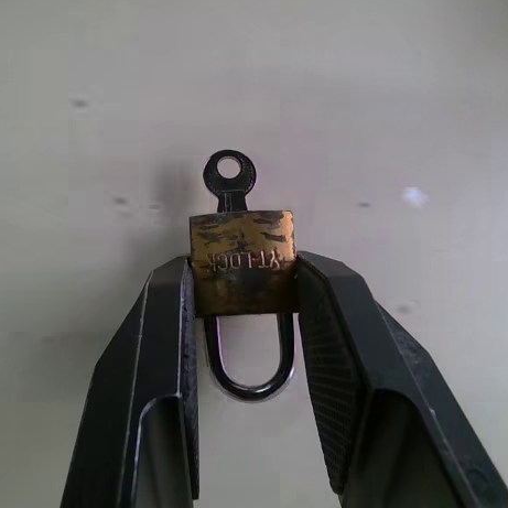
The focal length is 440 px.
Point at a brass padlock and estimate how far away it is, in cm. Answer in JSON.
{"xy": [242, 255], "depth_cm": 9.5}
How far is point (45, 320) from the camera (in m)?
0.10
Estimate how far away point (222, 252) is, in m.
0.10
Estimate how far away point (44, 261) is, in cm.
10.1
